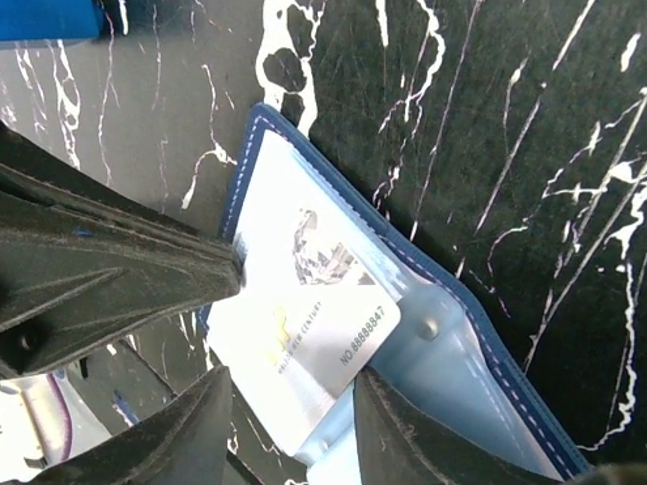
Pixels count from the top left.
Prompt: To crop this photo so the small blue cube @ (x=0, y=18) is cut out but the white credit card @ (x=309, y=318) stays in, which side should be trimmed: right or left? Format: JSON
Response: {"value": "left"}

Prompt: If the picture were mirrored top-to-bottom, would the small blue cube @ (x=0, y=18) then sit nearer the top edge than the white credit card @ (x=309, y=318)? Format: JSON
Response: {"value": "no"}

